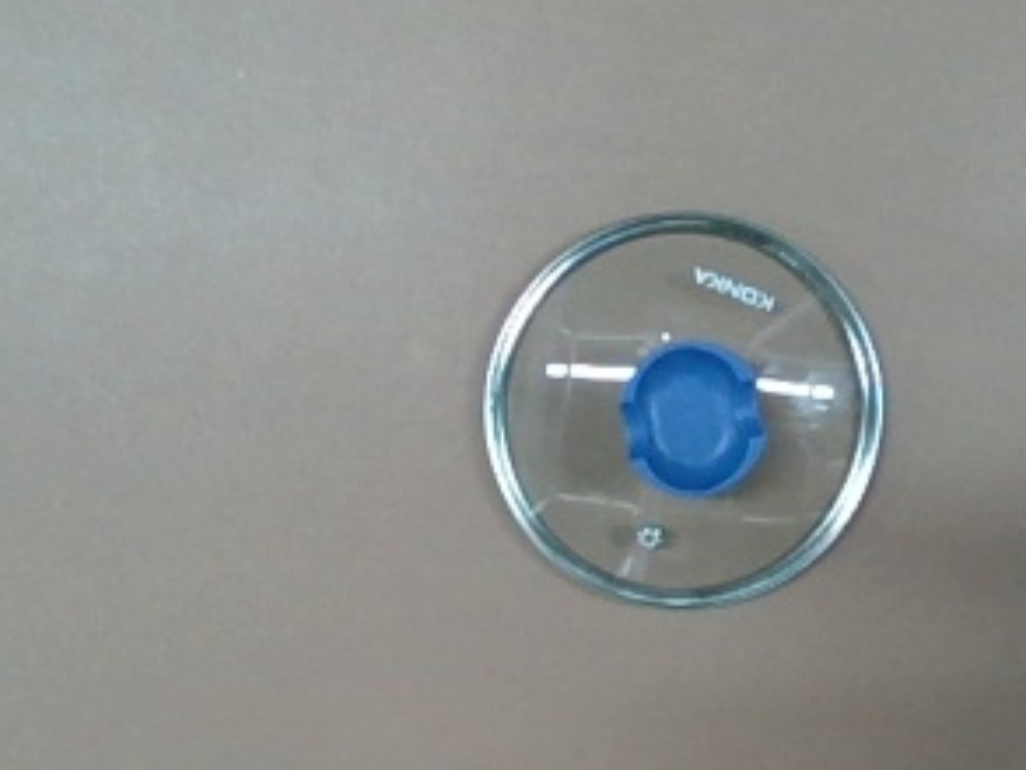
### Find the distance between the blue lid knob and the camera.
538mm

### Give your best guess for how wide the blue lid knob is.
54mm

